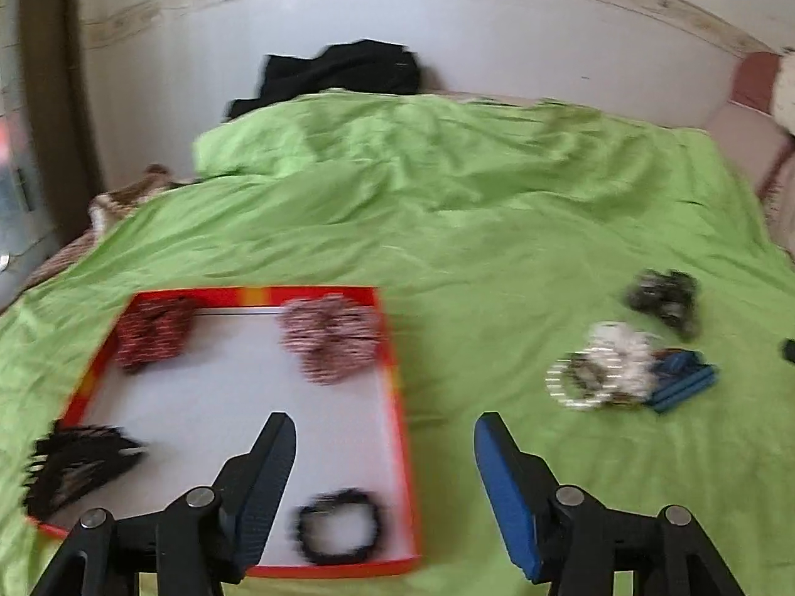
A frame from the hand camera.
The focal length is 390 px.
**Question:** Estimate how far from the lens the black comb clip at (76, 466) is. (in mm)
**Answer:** about 192 millimeters

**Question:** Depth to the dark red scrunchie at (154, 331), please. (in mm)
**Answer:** about 305 millimeters

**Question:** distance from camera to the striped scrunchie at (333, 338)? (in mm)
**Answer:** about 311 millimeters

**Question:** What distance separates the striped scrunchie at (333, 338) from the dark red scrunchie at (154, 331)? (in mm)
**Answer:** about 167 millimeters

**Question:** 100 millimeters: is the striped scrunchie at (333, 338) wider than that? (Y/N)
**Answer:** N

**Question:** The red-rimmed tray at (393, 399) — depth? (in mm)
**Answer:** about 280 millimeters

